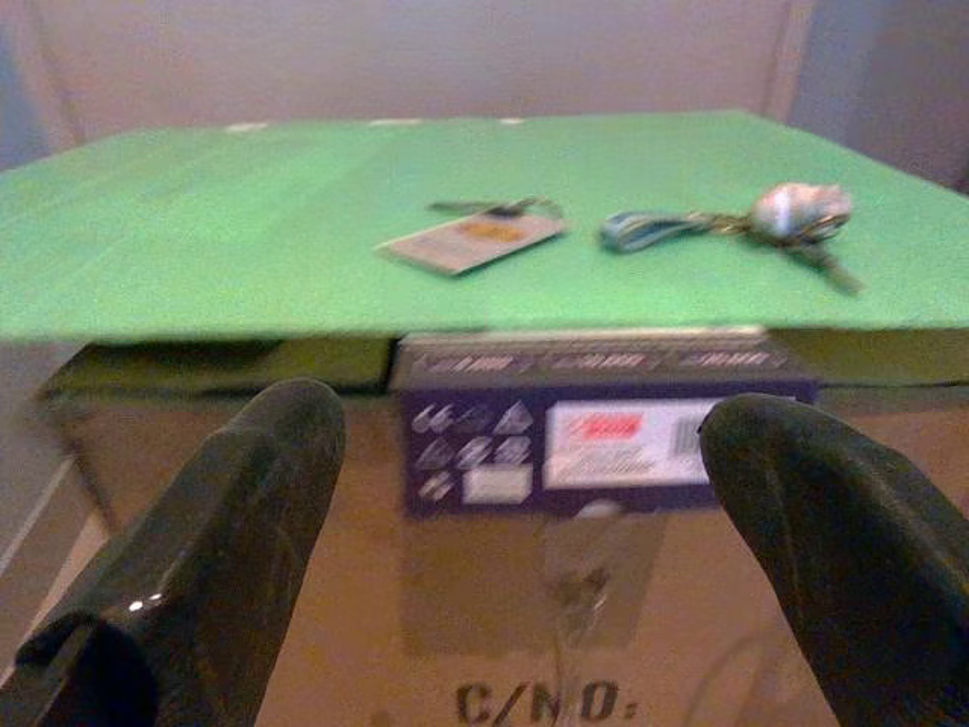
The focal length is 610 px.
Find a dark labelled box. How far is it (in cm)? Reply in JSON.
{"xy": [570, 423], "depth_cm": 19.3}
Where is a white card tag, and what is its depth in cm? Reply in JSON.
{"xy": [465, 243], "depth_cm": 29.0}
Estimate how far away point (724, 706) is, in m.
0.400
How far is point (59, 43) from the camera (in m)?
0.717
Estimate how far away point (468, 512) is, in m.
0.202
